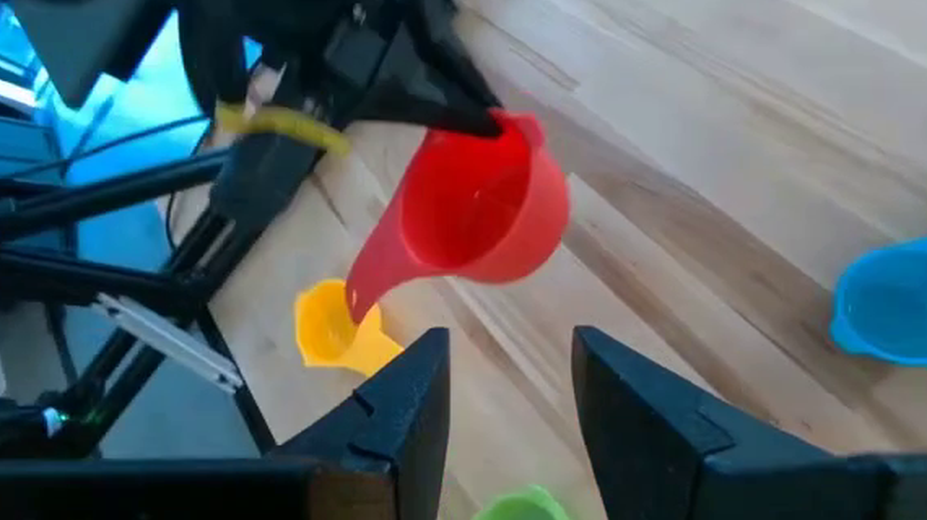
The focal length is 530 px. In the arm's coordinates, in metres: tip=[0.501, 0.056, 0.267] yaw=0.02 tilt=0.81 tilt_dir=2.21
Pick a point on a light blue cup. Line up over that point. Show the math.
Light blue cup: at (906, 288)
Spot straight below the gripper: (704, 385)
Offset right in the image ~ 0.110 m
Offset up in the image ~ 0.050 m
Image right, in the arm's axes = (cos(yaw), sin(yaw)) = (cos(0.02), sin(0.02)) = (1.000, 0.020)
Image up, in the arm's axes = (-sin(yaw), cos(yaw)) = (-0.020, 1.000)
Move = offset right * image right + offset up * image up = 0.110 * (1.000, 0.020) + 0.050 * (-0.020, 1.000) = (0.109, 0.052) m
Target = tip + move = (0.501, 0.056) + (0.109, 0.052) = (0.610, 0.108) m
Distance to move = sqrt(0.109**2 + 0.052**2) = 0.121 m
Lined up already (within 0.02 m)? 0.121 >= 0.02, so no
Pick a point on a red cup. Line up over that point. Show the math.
Red cup: at (474, 223)
Spot straight below the gripper: (704, 385)
Offset right in the image ~ -0.083 m
Offset up in the image ~ 0.080 m
Image right, in the arm's axes = (cos(yaw), sin(yaw)) = (cos(0.02), sin(0.02)) = (1.000, 0.020)
Image up, in the arm's axes = (-sin(yaw), cos(yaw)) = (-0.020, 1.000)
Move = offset right * image right + offset up * image up = -0.083 * (1.000, 0.020) + 0.080 * (-0.020, 1.000) = (-0.085, 0.078) m
Target = tip + move = (0.501, 0.056) + (-0.085, 0.078) = (0.416, 0.134) m
Distance to move = sqrt((-0.085)**2 + 0.078**2) = 0.115 m
Lined up already (within 0.02 m)? 0.115 >= 0.02, so no
